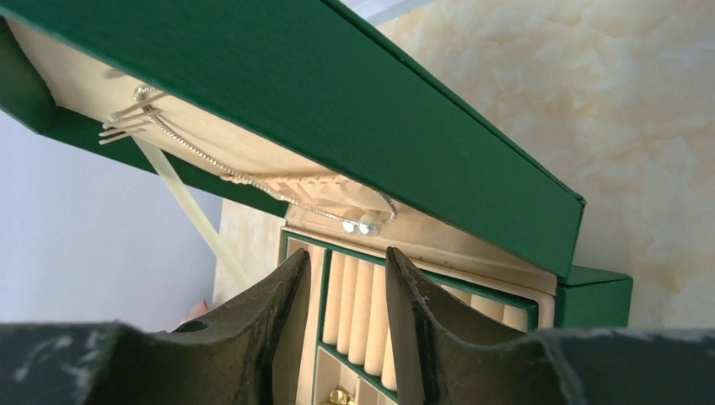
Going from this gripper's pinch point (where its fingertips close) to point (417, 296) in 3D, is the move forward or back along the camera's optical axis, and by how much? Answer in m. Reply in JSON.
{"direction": "back", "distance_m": 0.056}

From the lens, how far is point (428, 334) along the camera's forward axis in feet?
0.225

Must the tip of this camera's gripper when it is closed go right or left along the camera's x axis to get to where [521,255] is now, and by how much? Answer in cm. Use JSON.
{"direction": "right", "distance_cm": 5.1}

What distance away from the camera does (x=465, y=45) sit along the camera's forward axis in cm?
23.4

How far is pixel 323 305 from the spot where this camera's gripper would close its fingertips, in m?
0.109

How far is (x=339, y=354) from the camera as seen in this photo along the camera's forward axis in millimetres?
226

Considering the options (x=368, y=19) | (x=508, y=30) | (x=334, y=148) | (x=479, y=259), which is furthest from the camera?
(x=368, y=19)

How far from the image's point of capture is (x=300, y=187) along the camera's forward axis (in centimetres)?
19.3

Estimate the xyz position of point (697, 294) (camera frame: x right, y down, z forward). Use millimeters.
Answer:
(127, 33, 135)

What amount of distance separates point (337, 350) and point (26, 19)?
22.0cm

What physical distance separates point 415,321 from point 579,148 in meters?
0.141

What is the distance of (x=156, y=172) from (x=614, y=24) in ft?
0.897

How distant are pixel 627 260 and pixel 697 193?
35 mm

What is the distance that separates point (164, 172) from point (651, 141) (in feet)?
0.883

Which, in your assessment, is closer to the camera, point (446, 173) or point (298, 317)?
point (446, 173)

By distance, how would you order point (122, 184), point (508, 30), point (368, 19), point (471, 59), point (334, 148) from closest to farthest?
point (334, 148) → point (508, 30) → point (471, 59) → point (368, 19) → point (122, 184)

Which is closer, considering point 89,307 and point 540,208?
point 540,208

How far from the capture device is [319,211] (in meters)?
0.221

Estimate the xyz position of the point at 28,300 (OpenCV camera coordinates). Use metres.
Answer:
(-0.534, 0.155, 0.584)

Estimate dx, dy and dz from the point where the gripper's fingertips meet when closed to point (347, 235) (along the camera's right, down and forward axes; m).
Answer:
(-0.002, -0.002, 0.070)

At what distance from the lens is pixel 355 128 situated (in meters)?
0.069

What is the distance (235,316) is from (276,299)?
0.013 meters

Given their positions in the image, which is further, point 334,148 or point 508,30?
point 508,30

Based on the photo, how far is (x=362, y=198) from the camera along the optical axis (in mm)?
162

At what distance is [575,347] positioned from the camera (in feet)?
0.106

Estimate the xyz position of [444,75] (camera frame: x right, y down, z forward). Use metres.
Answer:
(0.059, -0.088, 0.247)

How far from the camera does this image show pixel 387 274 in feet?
0.471
